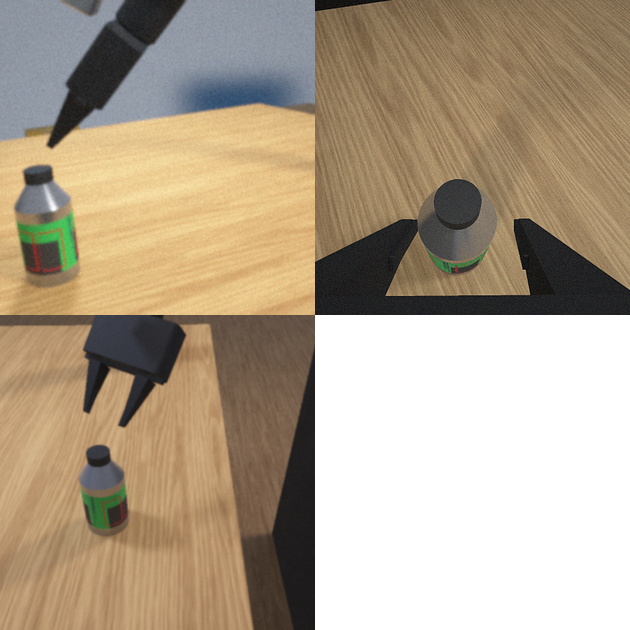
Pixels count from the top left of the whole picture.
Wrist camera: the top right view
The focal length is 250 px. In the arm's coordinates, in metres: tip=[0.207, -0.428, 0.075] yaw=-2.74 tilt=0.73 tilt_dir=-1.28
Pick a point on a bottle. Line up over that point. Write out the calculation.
Bottle: at (457, 226)
Where the gripper would land if it went straight down: (463, 250)
Error right in the picture ≈ -0.005 m
Error up in the picture ≈ 0.010 m
Picture right, in the arm's axes = (cos(yaw), sin(yaw)) = (cos(-2.74), sin(-2.74)) = (-0.920, -0.391)
Picture up, in the arm's axes = (-sin(yaw), cos(yaw)) = (0.391, -0.920)
Move = error right × picture right + error up × picture up = -0.005 × (-0.920, -0.391) + 0.010 × (0.391, -0.920) = (0.009, -0.007) m
Goal = tip + move = (0.207, -0.428) + (0.009, -0.007) = (0.216, -0.435) m
Length of the move = √(0.009² + (-0.007)²) = 0.011 m
Already lined up (within 0.02 m)? 0.011 < 0.02, so yes
